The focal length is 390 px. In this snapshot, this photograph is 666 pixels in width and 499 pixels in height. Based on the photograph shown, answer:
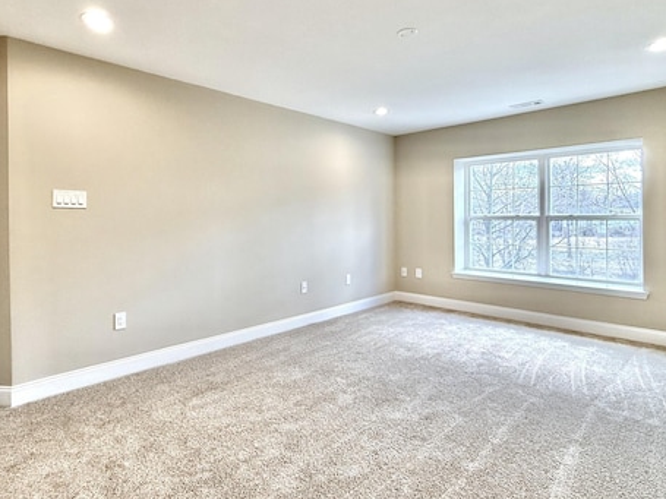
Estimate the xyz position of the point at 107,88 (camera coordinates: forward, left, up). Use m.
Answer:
(2.61, 1.66, 1.19)

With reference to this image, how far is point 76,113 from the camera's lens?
2.47 meters

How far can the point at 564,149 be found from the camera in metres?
4.34

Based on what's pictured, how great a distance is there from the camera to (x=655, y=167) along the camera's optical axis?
12.7 feet

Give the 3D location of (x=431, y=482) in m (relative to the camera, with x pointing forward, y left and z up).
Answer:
(1.86, -0.41, -1.01)

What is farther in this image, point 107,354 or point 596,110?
point 596,110

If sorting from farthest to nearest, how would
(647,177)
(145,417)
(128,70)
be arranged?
(647,177), (128,70), (145,417)

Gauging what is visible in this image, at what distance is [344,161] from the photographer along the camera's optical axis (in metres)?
4.72

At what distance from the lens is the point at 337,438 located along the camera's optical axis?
2174 millimetres

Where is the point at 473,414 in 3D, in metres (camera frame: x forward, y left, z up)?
(2.51, -0.81, -0.96)

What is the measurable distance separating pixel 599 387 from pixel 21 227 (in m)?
4.01

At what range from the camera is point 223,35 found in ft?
7.56

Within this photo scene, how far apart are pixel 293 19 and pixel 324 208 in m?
2.46

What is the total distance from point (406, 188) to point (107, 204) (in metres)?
3.86

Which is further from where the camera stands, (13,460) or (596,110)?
(596,110)

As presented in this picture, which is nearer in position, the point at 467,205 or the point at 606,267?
the point at 606,267

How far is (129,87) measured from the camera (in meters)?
2.73

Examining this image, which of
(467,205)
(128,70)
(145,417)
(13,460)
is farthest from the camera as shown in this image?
(467,205)

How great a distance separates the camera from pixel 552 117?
4318mm

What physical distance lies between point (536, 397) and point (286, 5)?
9.37ft

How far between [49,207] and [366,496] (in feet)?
8.21

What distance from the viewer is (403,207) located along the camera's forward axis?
5515 mm

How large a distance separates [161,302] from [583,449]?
2.82m
